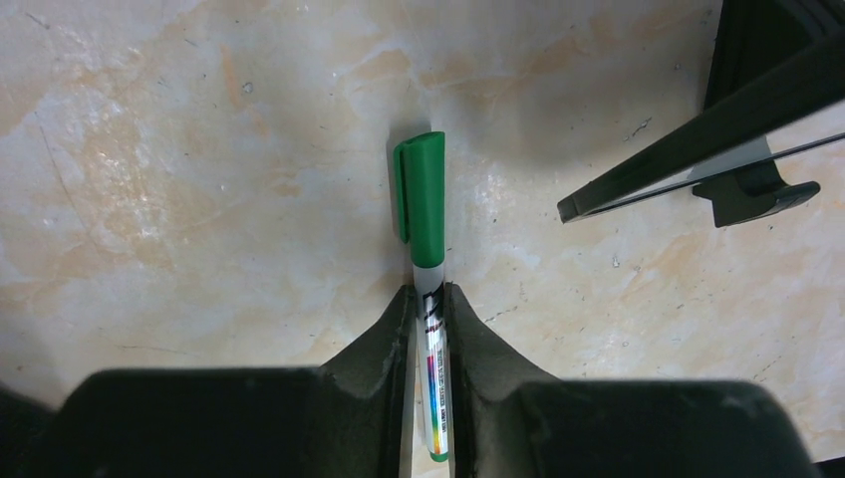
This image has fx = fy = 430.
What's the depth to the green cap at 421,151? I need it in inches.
5 in

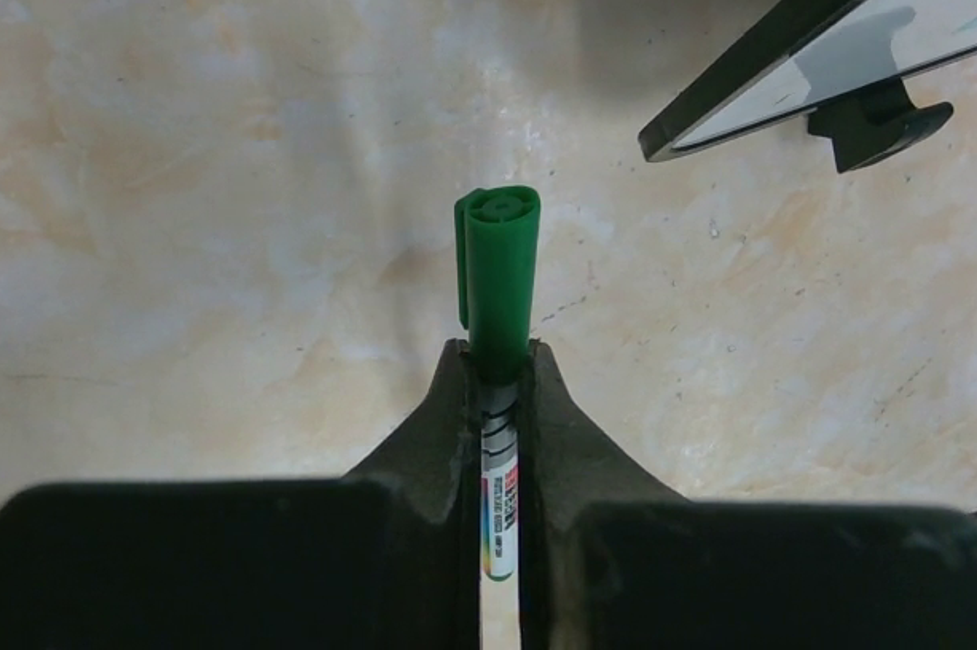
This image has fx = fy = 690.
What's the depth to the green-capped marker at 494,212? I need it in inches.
4 in

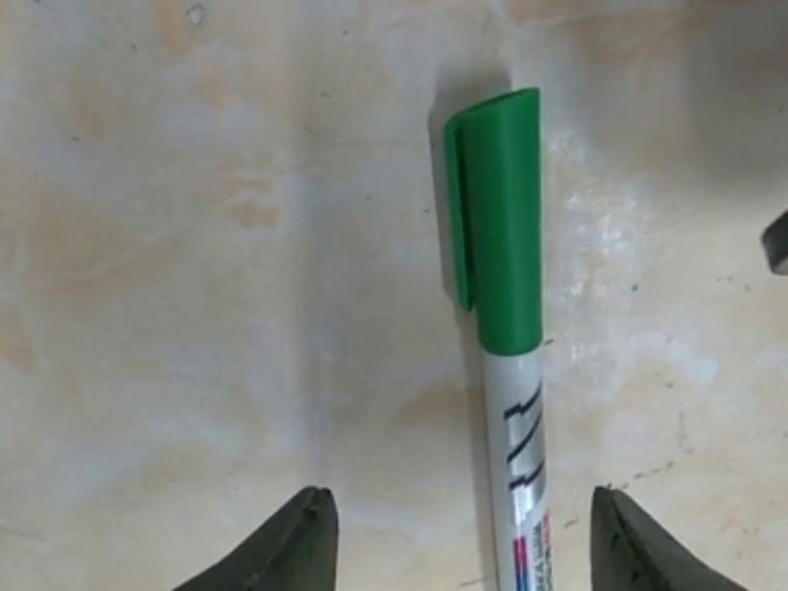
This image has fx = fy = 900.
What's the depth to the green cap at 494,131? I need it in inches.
5 in

